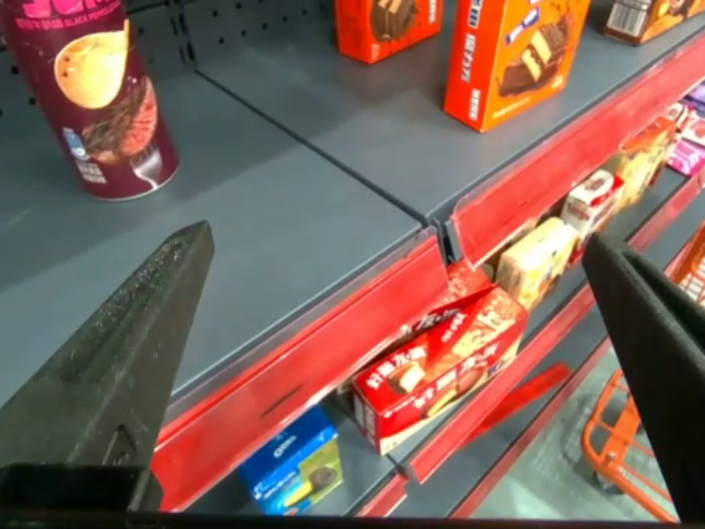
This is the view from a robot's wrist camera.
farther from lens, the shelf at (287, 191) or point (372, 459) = point (372, 459)
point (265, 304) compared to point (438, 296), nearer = point (265, 304)
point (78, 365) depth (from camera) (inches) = 3
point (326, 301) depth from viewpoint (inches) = 10
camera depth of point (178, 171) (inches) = 13
